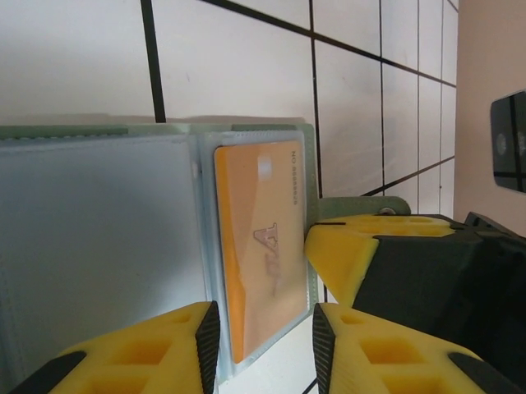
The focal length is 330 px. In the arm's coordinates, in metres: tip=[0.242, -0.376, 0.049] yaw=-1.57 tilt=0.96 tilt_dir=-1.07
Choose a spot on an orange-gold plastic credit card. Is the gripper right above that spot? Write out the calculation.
Orange-gold plastic credit card: at (258, 176)
Going straight down, the gripper lands at: (196, 293)
Error right in the image ≈ 0.030 m
Error up in the image ≈ 0.041 m
Image right, in the arm's axes = (cos(yaw), sin(yaw)) = (cos(-1.57), sin(-1.57)) = (0.001, -1.000)
Image up, in the arm's axes = (-sin(yaw), cos(yaw)) = (1.000, 0.001)
Move = error right × image right + error up × image up = 0.030 × (0.001, -1.000) + 0.041 × (1.000, 0.001) = (0.041, -0.030) m
New position = tip + move = (0.242, -0.376) + (0.041, -0.030) = (0.283, -0.406) m
Length of the move = √(0.041² + (-0.030)²) = 0.051 m
Lined up (within 0.02 m)? 0.051 ≥ 0.02, so no
